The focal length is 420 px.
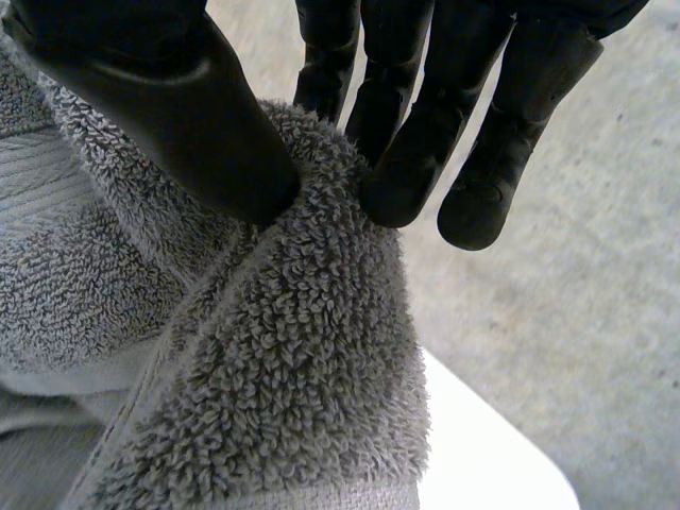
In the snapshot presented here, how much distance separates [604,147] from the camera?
582mm

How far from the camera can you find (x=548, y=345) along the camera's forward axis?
2.092ft

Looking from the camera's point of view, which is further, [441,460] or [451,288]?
[451,288]

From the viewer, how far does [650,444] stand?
604 mm

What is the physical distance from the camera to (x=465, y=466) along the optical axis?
0.502 metres

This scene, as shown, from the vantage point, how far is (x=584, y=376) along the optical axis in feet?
2.049

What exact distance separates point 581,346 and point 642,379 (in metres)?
0.089

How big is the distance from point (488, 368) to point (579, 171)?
0.329 metres

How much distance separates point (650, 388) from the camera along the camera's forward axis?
59.6 cm

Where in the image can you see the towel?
(288,362)

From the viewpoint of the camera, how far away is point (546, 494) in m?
0.556

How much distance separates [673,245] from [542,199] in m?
0.178

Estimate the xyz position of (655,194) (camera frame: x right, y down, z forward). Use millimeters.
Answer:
(437, -78, 568)

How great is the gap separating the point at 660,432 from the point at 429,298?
14.78 inches

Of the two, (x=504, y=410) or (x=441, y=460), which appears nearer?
(x=441, y=460)

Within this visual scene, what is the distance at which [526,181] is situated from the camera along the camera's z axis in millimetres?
621

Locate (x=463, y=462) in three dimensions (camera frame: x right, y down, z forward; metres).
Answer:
(0.155, 0.257, 0.507)
